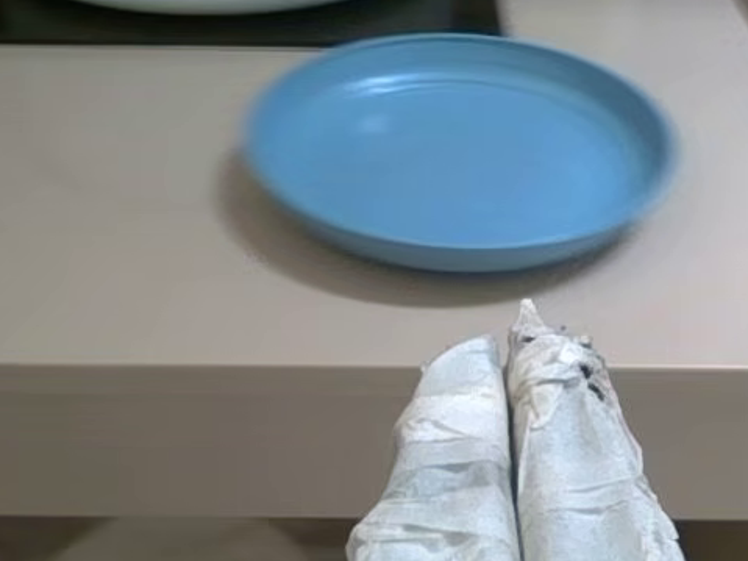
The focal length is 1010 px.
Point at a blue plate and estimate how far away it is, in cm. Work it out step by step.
Position in the image: (463, 155)
Edges: (247, 153), (675, 153)
Apparent size = 675 - 247 = 428 px
True size ≈ 18.9 cm
Distance = focal length · true size / apparent size = 1010 · 18.9 / 428 = 44.6 cm
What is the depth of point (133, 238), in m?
0.43
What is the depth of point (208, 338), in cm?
38.1
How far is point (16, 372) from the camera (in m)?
0.37
